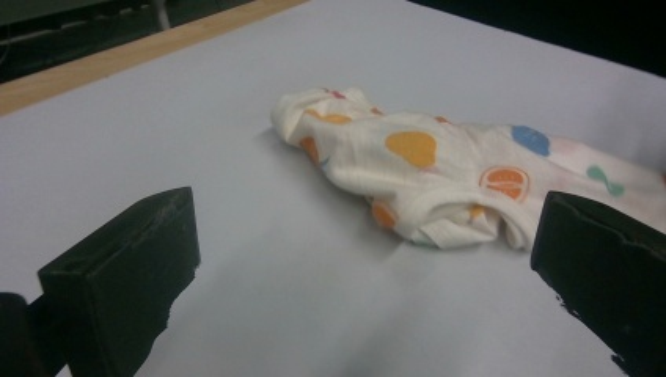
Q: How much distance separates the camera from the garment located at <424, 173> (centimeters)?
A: 19.8cm
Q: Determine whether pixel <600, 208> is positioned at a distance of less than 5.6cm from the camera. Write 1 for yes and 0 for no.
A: 0
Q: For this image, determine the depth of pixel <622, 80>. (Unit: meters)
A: 0.373m
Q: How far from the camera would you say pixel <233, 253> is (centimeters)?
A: 19.9cm
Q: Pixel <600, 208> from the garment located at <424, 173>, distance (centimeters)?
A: 12.5cm
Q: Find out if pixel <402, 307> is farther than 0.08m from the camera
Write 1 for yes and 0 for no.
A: 1
